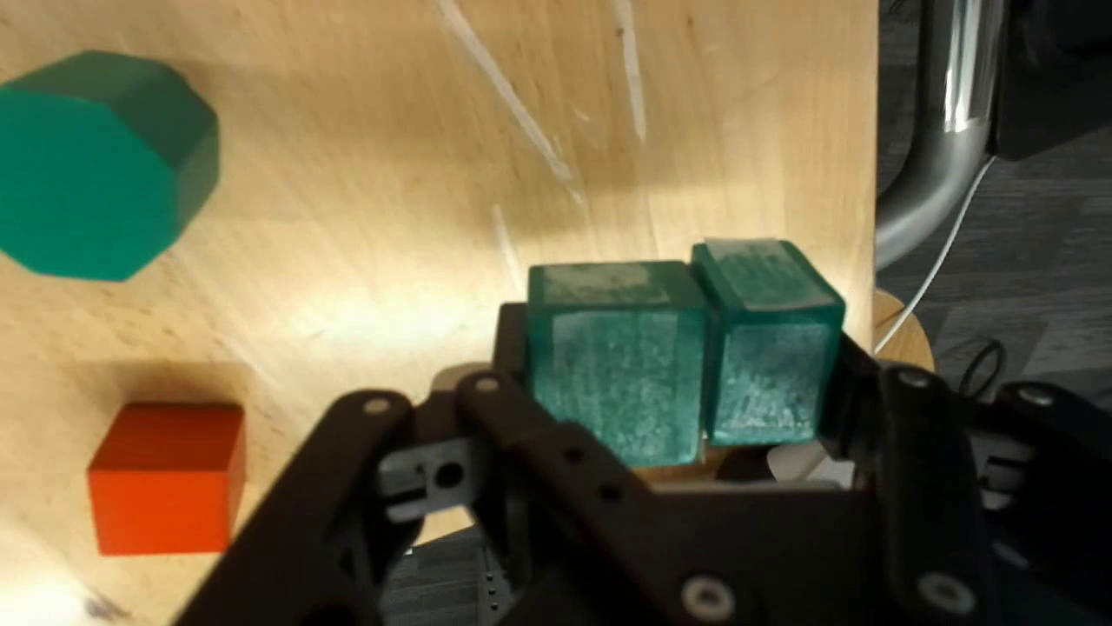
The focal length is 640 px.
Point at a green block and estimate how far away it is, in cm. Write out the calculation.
Location: (615, 314)
Edge pixels: (530, 363), (702, 363)
Size in pixels = 702 - 530 = 172 px
Actual size ~ 3.7 cm
Distance = focal length * actual size / size in pixels = 640 * 3.7 / 172 = 13.8 cm
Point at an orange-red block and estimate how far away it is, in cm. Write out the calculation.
Location: (168, 462)
Edge pixels: (166, 404), (166, 552)
Size in pixels = 552 - 404 = 148 px
Actual size ~ 4.4 cm
Distance = focal length * actual size / size in pixels = 640 * 4.4 / 148 = 19.0 cm
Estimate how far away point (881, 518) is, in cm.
8.0
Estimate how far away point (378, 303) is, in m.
0.197
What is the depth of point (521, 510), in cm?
9.9
